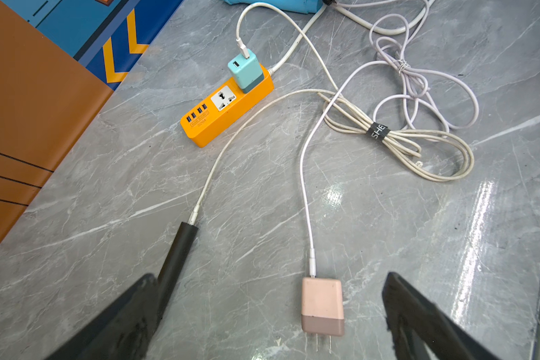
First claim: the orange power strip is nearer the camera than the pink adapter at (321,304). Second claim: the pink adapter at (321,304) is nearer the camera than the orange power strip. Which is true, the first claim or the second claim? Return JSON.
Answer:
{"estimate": "the second claim"}
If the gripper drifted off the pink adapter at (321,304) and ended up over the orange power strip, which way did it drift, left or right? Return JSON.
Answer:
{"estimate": "left"}
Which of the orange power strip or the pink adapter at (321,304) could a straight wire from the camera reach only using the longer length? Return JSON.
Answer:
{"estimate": "the orange power strip"}
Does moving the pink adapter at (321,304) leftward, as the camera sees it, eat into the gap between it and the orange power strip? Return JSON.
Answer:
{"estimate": "yes"}
